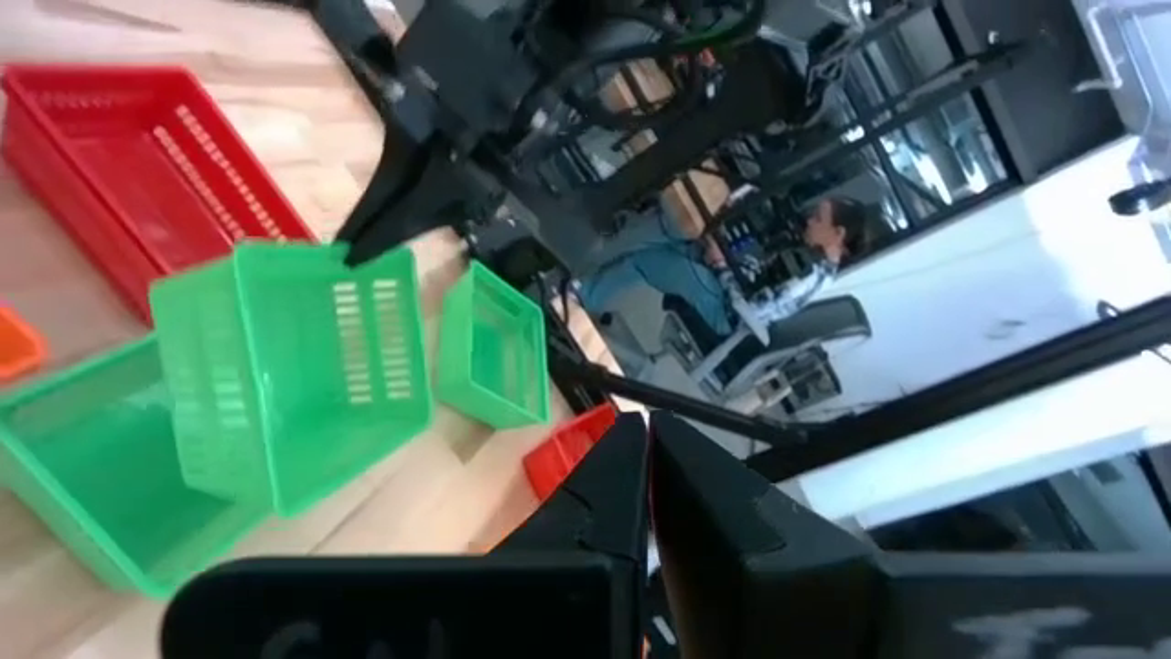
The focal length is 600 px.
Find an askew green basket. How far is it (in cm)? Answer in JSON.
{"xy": [286, 328], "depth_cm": 30.5}
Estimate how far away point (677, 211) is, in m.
1.97
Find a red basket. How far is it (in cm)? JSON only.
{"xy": [123, 149], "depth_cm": 39.9}
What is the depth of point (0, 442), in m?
0.25
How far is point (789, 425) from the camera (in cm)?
70.4
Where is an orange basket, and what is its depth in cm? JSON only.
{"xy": [22, 345], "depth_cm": 26.6}
